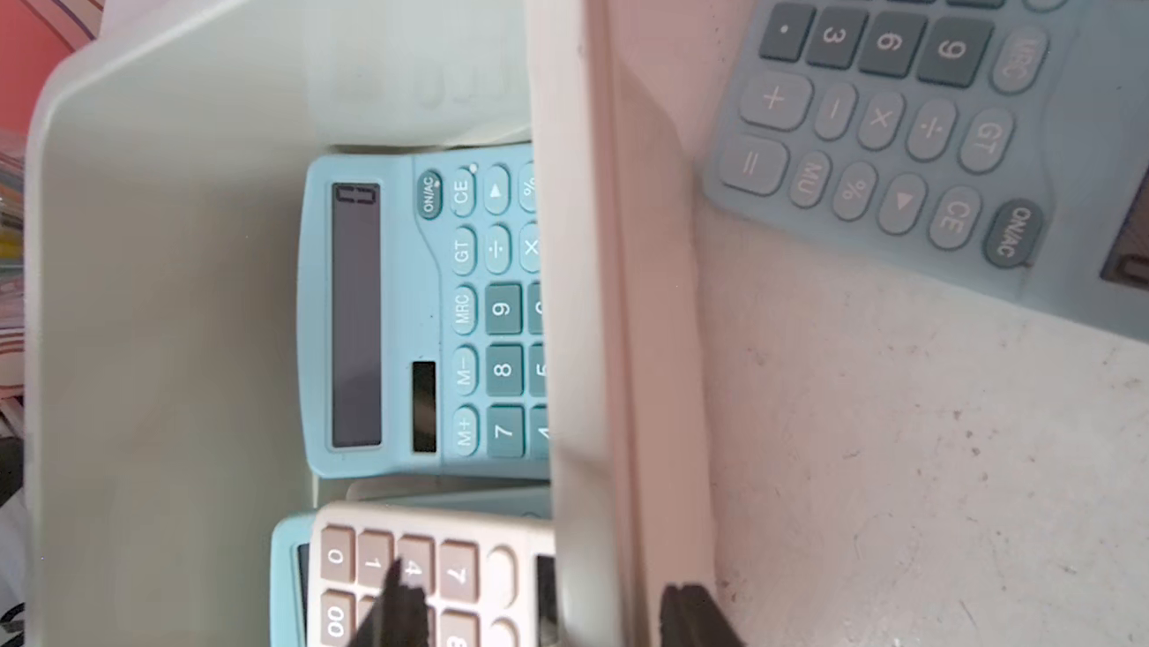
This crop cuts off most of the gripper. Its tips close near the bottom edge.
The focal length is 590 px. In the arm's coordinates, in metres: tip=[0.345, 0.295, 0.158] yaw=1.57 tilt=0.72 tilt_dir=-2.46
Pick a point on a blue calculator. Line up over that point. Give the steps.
Blue calculator: pixel (421, 363)
Going straight down, the gripper lands at: (571, 610)
Offset right in the image ≈ -0.109 m
Offset up in the image ≈ 0.032 m
Image right, in the arm's axes = (cos(yaw), sin(yaw)) = (cos(1.57), sin(1.57)) = (0.001, 1.000)
Image up, in the arm's axes = (-sin(yaw), cos(yaw)) = (-1.000, 0.001)
Move = offset right * image right + offset up * image up = -0.109 * (0.001, 1.000) + 0.032 * (-1.000, 0.001) = (-0.032, -0.109) m
New position = tip + move = (0.345, 0.295) + (-0.032, -0.109) = (0.313, 0.186) m
Length of the move = sqrt((-0.032)^2 + (-0.109)^2) = 0.114 m
Lined up before moving (within 0.02 m)? 0.114 >= 0.02, so no
